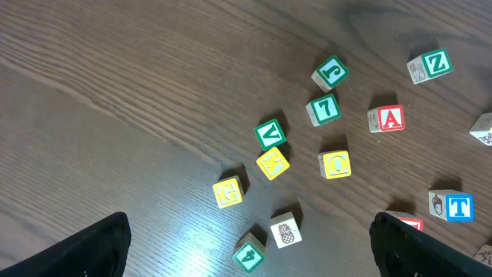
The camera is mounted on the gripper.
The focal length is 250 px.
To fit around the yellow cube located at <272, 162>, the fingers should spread 3 centimetres.
